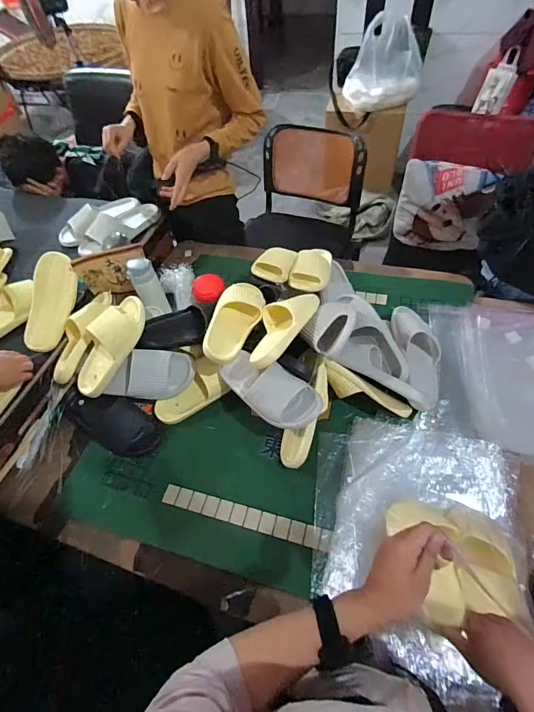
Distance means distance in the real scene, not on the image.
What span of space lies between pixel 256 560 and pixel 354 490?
0.229 m

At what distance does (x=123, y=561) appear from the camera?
27.78 inches

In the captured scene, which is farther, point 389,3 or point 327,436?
point 389,3

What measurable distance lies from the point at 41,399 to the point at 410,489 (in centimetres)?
85.3

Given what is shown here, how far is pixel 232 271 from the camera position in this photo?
3.626 feet

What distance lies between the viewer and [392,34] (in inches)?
62.09

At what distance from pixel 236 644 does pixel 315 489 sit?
36.6 cm

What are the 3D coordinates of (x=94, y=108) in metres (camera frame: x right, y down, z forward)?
(-0.802, -1.152, 1.703)

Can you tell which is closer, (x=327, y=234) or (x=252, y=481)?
(x=252, y=481)

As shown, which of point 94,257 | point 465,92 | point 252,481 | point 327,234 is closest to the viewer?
point 252,481

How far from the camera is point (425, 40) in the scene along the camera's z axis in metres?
1.711

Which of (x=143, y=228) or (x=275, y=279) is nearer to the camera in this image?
(x=275, y=279)

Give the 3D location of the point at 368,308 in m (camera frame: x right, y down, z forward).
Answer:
(0.236, -0.109, 0.850)

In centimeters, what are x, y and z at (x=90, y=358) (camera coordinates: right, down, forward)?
(-40.7, 0.6, 84.3)

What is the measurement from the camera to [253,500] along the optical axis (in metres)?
0.750

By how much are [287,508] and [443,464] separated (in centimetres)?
32.4

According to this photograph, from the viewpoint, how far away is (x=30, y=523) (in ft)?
2.545

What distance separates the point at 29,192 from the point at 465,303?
1.451 meters

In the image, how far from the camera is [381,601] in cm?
39.5

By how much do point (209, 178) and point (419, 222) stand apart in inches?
31.20

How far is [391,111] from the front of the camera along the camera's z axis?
1773 mm

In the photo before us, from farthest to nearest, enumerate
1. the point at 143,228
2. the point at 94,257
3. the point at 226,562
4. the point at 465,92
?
the point at 465,92, the point at 143,228, the point at 94,257, the point at 226,562

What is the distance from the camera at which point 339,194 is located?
2006 mm
